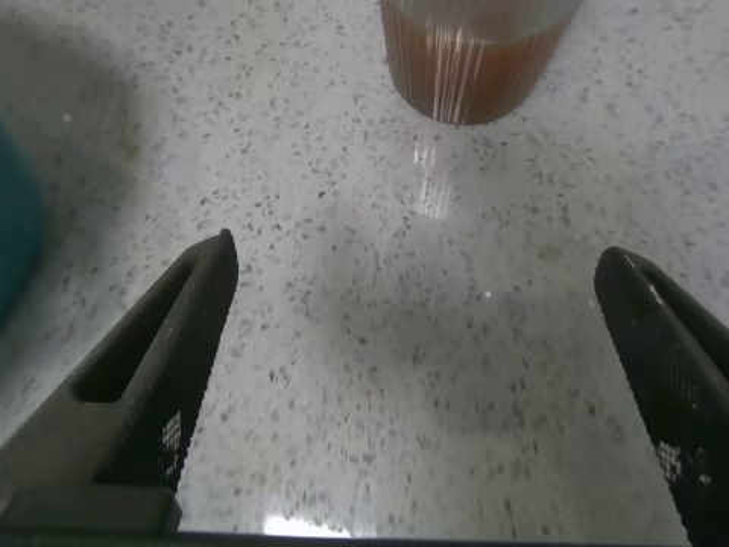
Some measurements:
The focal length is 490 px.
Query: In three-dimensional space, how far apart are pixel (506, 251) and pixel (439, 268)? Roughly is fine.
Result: 3 centimetres
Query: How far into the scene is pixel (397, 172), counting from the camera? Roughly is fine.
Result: 22 centimetres
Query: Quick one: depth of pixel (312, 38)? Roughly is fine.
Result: 24 centimetres
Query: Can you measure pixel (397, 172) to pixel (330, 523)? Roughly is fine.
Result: 15 centimetres
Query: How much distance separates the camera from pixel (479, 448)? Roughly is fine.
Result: 19 centimetres
